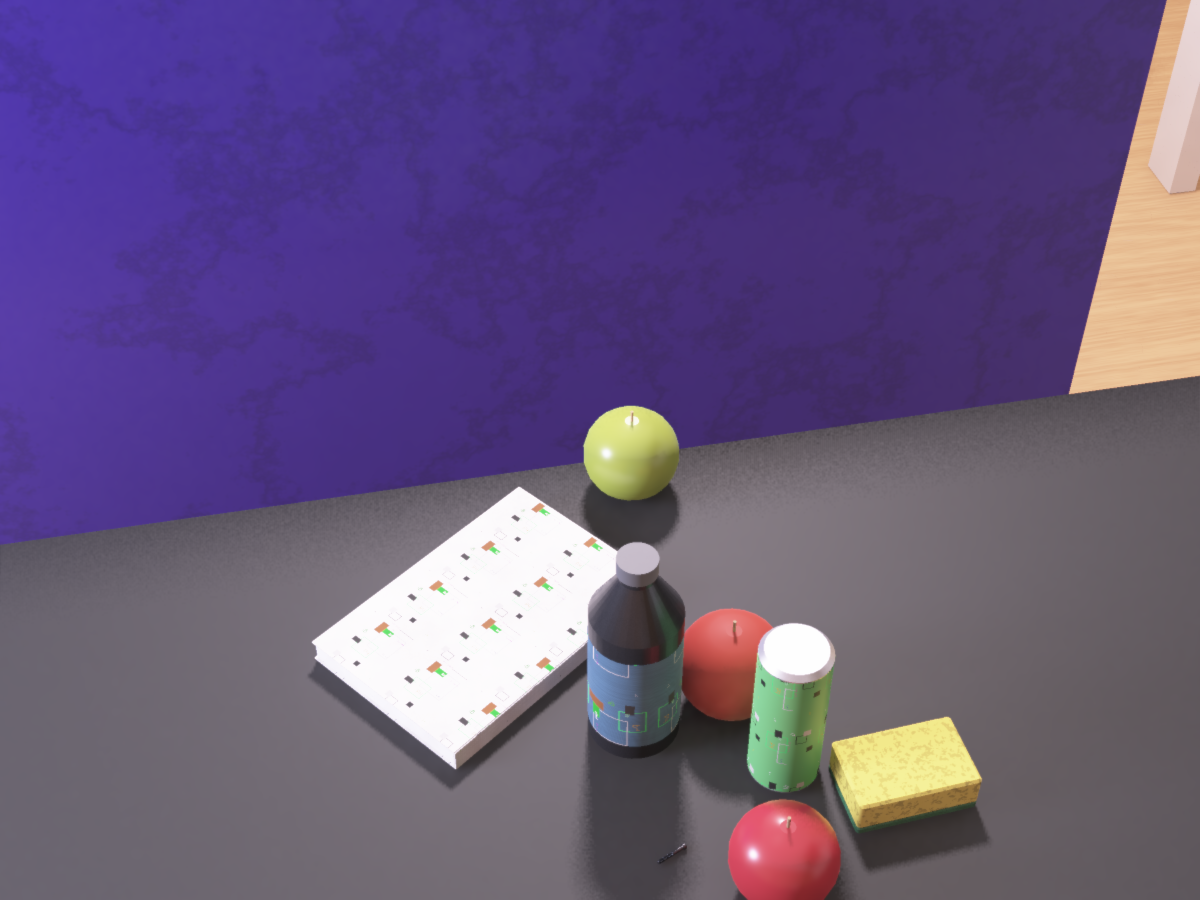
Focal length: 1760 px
(1) Report the depth value at the surface at column 608, row 481. (in meters)
Solution: 1.46
(2) the depth at the book at column 475, row 626, in meters?
Solution: 1.37
(3) Calculate the distance from the surface at column 608, row 481 to the book at column 475, row 626. (in meters)
Solution: 0.18
(4) Compute the depth of the can at column 790, row 707 in camera coordinates. (in meters)
Solution: 1.21
